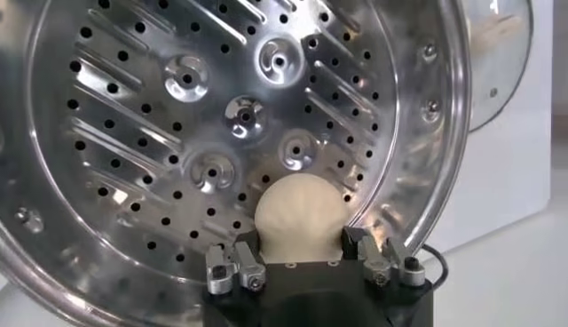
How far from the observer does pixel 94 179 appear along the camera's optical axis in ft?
0.69

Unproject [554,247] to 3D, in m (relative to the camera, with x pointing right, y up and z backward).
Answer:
(0.437, -0.127, -0.472)

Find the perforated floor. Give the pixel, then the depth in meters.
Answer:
(133, 133), 0.213 meters

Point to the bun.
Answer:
[300,213]

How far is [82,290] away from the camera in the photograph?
0.644 ft

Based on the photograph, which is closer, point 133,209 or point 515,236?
point 133,209

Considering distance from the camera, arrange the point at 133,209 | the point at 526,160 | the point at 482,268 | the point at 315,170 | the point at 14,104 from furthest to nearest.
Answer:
the point at 526,160, the point at 482,268, the point at 315,170, the point at 133,209, the point at 14,104

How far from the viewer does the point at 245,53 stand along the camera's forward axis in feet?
0.74

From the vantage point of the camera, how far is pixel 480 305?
397mm

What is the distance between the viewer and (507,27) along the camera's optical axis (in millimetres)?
401

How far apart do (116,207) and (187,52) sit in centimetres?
12.6

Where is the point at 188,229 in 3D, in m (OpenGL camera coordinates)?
(-0.079, -0.049, -0.236)

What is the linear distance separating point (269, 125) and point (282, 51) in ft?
0.20

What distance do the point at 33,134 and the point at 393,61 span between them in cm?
26.7

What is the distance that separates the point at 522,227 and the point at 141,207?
2.081 ft

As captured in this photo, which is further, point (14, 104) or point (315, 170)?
point (315, 170)

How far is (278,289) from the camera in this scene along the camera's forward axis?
143 mm

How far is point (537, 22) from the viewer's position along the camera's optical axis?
18.08 inches

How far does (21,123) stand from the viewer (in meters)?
0.18
